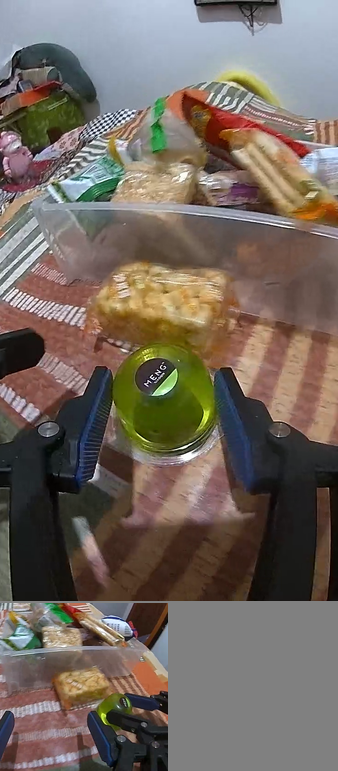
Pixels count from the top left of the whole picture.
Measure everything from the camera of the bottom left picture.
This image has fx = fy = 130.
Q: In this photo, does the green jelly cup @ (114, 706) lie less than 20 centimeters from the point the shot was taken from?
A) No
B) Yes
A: B
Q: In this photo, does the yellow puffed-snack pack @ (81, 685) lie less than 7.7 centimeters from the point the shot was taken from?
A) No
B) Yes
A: A
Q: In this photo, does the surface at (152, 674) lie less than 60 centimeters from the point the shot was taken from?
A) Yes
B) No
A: A
